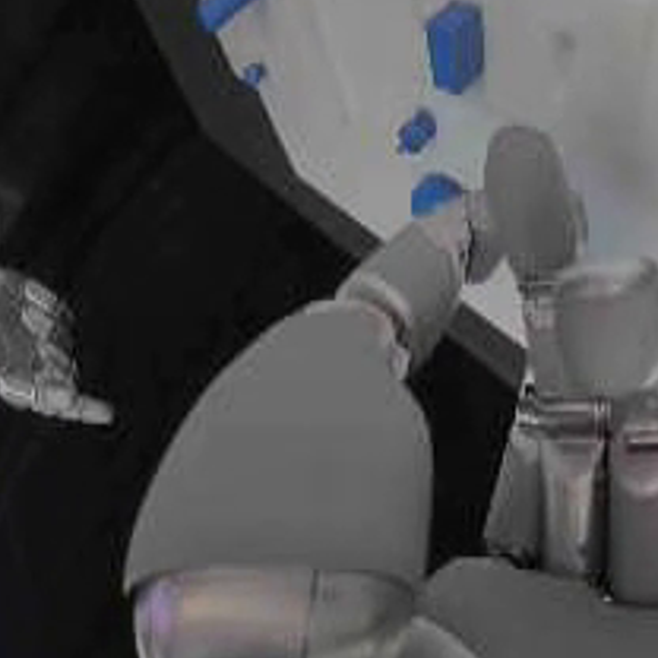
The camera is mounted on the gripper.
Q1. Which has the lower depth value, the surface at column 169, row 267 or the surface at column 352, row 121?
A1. surface at column 352, row 121

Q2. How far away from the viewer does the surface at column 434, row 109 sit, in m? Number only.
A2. 0.20

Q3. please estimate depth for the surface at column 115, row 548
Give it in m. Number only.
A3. 0.83

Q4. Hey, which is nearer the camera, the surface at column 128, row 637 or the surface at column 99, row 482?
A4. surface at column 128, row 637

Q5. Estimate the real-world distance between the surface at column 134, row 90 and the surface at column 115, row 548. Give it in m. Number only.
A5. 1.06

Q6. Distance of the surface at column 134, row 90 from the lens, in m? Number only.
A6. 1.29

